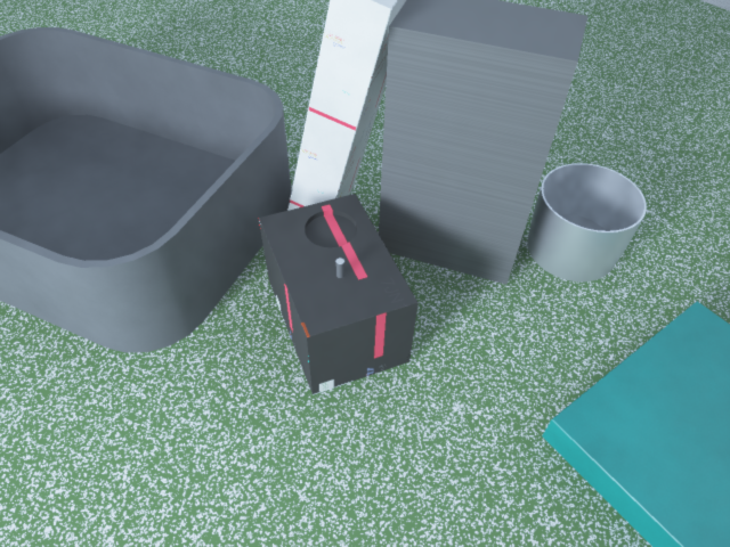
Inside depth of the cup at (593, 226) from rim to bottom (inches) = 2.0
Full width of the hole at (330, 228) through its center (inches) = 1.3
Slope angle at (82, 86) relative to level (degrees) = 90
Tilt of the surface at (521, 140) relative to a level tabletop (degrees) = 90
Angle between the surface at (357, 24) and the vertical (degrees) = 0
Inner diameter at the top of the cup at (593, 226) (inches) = 2.8
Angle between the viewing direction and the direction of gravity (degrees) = 40
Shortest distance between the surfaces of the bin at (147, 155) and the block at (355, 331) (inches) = 0.9
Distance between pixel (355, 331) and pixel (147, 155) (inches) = 11.7
